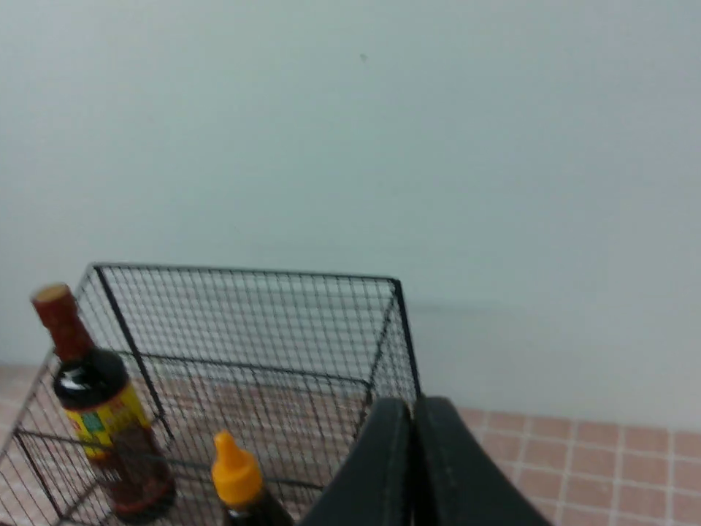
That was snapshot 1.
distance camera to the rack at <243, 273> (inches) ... 30.9
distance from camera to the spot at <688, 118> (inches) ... 20.5
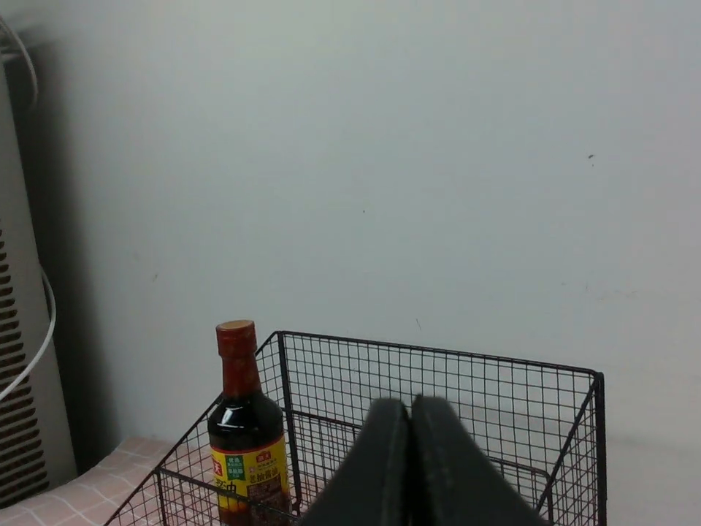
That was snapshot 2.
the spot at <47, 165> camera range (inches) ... 45.1
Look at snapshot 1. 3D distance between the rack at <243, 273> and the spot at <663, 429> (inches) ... 19.4
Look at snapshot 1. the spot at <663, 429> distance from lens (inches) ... 26.4
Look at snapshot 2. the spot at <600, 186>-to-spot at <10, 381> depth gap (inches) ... 18.2
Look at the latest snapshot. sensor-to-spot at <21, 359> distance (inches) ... 41.7
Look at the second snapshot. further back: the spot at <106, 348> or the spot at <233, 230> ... spot at <106, 348>
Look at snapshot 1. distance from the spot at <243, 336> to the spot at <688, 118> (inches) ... 21.6
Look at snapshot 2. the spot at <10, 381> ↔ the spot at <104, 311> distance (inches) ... 6.8
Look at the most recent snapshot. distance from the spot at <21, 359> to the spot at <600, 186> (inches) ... 35.5
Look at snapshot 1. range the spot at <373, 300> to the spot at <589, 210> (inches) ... 9.9
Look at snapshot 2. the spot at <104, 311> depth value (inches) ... 44.4
